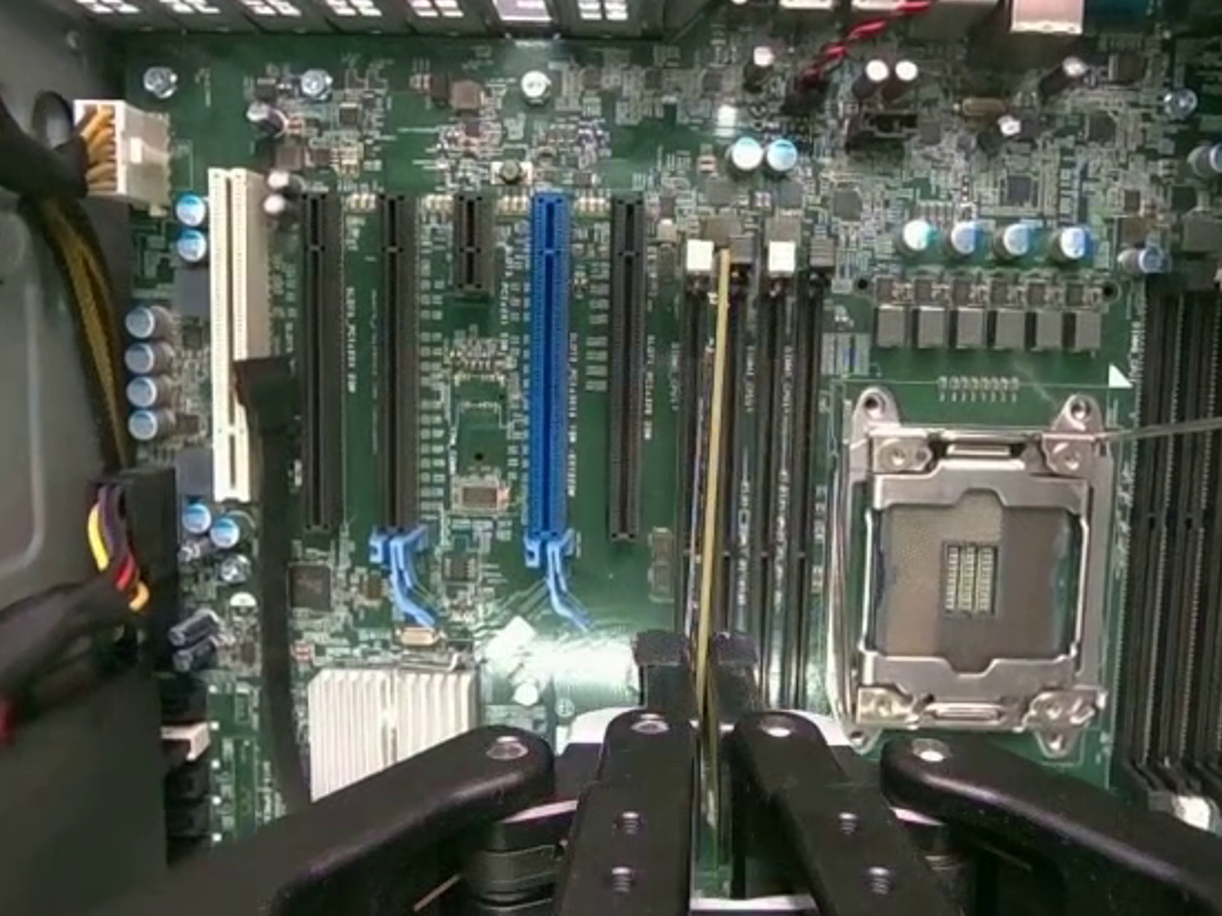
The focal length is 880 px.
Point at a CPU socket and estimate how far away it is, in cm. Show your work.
Position in the image: (970, 540)
Endpoints: (832, 565), (1105, 577)
Size in pixels = sqrt((1105 - 832)**2 + (577 - 565)**2) = 273 px
Real size ~ 7.6 cm
Depth = focal length * real size / size in pixels = 880 * 7.6 / 273 = 24.5 cm
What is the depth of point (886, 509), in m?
0.236
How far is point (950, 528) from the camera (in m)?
0.238
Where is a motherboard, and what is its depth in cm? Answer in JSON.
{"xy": [695, 338], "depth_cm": 23.6}
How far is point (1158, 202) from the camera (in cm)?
23.3
